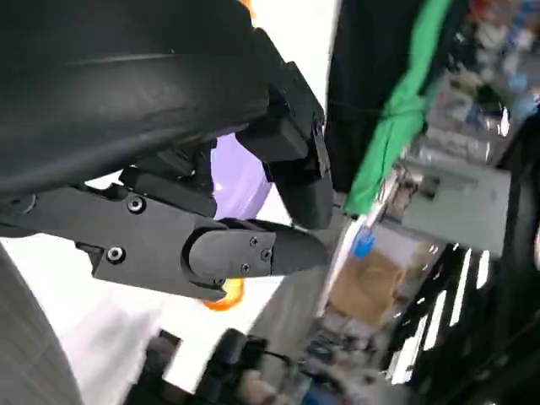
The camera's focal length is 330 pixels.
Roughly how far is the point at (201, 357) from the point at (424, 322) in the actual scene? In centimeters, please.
Approximately 533.8 cm

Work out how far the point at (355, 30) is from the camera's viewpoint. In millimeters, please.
Approximately 693 mm

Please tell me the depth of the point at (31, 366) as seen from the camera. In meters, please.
Approximately 1.180 m

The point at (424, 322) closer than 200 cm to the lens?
No

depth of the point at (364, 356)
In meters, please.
Approximately 5.035 m

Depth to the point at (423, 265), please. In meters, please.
Approximately 5.594 m

